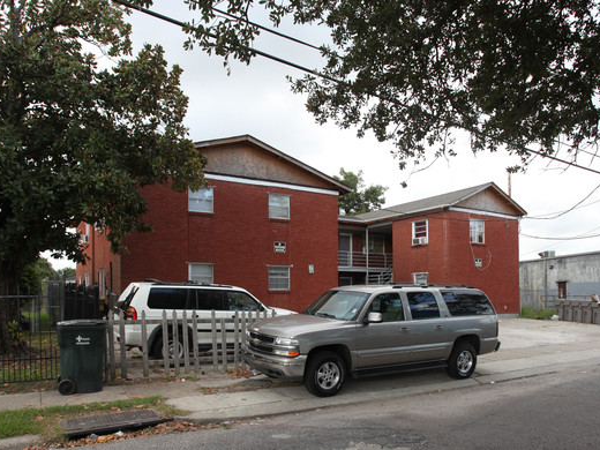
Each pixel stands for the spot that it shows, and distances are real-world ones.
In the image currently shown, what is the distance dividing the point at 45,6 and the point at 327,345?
10055mm

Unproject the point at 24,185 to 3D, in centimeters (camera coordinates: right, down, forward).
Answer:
(-548, -79, 967)

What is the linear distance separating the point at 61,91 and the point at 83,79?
2.24 feet

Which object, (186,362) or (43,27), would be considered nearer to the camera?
(186,362)

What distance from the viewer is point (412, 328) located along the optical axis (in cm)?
902

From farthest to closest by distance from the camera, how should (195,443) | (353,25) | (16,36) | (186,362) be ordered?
(16,36), (186,362), (353,25), (195,443)

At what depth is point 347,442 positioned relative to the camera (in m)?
5.92

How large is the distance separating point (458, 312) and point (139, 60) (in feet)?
30.2

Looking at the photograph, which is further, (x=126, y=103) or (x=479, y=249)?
(x=479, y=249)

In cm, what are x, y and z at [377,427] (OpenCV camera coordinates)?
(103, 269, 656)

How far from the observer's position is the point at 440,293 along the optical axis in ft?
32.2

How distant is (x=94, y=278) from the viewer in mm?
21674

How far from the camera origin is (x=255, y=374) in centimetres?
964

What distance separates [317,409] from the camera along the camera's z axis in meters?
7.57

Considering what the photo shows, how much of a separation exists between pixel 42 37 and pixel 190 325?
24.5 ft

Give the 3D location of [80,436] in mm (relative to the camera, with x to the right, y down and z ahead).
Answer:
(-2735, 2635, 6051)

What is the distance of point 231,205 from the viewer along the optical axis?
1866 cm

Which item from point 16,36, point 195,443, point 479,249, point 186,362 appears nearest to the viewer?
point 195,443

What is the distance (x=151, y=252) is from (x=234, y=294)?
246 inches

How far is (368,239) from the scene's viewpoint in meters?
30.6

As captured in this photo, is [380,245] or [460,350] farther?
[380,245]

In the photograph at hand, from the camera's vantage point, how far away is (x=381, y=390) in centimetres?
880

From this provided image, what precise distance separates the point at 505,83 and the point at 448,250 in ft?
56.4
